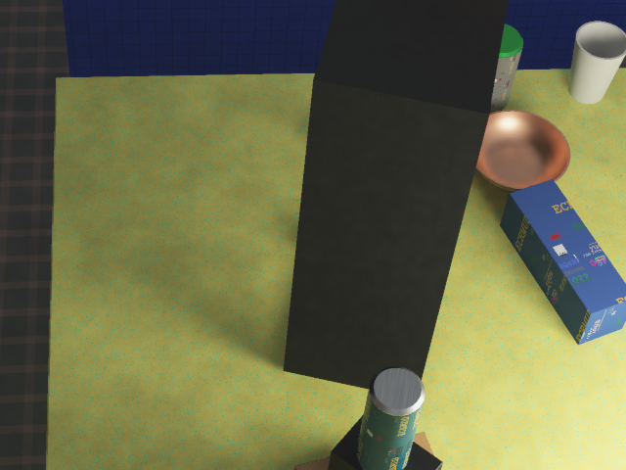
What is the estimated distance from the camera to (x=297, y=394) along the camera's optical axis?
168.6 cm

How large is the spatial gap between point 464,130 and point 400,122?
6.0 centimetres

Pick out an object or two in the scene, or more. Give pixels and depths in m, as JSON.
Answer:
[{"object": "cup", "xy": [595, 60], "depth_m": 1.926}, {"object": "box", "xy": [565, 260], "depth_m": 1.748}]

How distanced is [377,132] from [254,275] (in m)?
0.497

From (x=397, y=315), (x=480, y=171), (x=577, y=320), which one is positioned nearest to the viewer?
(x=397, y=315)

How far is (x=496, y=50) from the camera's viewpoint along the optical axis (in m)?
1.334

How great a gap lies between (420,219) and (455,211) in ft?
0.133

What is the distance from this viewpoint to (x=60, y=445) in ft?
5.325

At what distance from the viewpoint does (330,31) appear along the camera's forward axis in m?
1.333

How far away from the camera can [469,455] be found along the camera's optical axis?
1.653m

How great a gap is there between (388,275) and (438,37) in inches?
11.43

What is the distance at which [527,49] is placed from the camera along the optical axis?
252.3 centimetres

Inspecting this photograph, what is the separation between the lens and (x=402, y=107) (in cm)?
129.8

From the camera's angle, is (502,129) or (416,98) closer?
(416,98)

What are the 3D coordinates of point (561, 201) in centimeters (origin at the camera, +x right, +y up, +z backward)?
(32.1, 4.4, -180.5)

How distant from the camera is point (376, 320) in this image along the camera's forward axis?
5.183ft

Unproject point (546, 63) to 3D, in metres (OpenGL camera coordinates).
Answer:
(0.427, 0.314, -2.557)

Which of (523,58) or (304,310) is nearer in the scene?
(304,310)
